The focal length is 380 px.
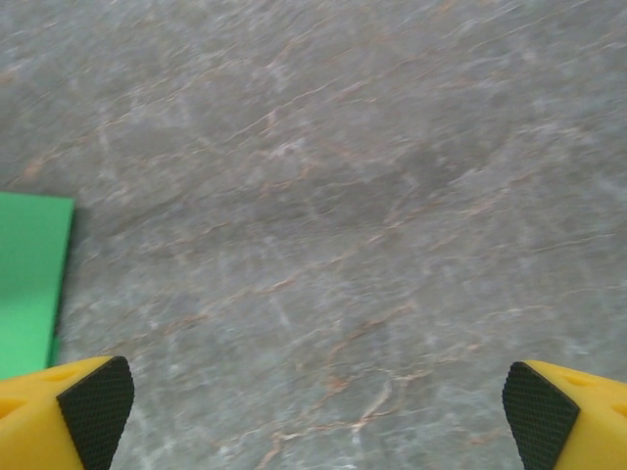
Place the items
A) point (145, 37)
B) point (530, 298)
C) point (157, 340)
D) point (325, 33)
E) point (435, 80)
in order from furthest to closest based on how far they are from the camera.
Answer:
point (145, 37), point (325, 33), point (435, 80), point (157, 340), point (530, 298)

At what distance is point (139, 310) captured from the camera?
0.261m

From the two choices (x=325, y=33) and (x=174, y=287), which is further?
(x=325, y=33)

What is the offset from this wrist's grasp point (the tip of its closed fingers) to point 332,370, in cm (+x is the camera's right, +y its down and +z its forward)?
(0.9, 5.1, 14.3)

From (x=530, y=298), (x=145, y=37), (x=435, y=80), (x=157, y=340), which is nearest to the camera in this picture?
(x=530, y=298)

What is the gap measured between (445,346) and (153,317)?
0.192m

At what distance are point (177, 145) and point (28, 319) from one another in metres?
0.161

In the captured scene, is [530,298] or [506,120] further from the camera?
[506,120]

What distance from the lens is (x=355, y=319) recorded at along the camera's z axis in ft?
0.797

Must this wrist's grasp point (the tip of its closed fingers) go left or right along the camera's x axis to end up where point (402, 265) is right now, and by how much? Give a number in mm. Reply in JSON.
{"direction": "right", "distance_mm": 55}

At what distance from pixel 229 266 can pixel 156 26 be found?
224 millimetres

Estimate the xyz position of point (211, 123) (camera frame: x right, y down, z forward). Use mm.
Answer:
(-82, -83, 294)

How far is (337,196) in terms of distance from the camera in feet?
0.873

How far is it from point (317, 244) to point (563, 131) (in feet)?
0.606

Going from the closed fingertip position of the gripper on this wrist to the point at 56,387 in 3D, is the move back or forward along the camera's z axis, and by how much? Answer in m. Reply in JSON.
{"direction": "back", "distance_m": 0.020}

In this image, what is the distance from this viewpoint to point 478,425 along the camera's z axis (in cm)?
21.9

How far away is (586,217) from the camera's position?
0.242 metres

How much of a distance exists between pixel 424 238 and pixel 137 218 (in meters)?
0.205

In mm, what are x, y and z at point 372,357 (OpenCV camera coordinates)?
(34, 78, 236)

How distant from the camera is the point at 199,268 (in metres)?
0.264

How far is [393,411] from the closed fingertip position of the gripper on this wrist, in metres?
0.158

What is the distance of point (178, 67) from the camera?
0.312 m

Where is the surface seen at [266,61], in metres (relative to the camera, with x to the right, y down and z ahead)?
(-0.040, -0.136, 0.303)

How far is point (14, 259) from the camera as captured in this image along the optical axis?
0.277m

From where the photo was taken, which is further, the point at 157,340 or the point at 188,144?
the point at 188,144

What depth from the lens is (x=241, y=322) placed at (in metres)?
0.251

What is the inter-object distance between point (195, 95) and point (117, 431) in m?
0.269
